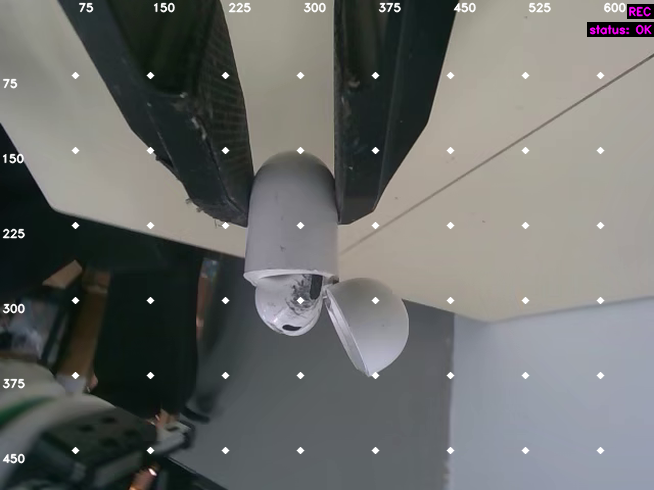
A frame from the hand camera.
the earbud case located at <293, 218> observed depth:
82 millimeters
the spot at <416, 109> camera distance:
63 millimeters
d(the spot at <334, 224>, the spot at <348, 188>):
12 millimeters
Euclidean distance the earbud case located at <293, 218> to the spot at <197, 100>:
30 millimeters
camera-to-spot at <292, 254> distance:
80 millimeters
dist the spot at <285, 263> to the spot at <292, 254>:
2 millimeters
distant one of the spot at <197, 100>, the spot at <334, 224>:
the spot at <334, 224>
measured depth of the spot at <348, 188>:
77 millimeters
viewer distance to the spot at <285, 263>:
79 millimeters
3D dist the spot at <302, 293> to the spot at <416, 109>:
42 millimeters
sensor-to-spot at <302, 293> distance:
83 millimeters
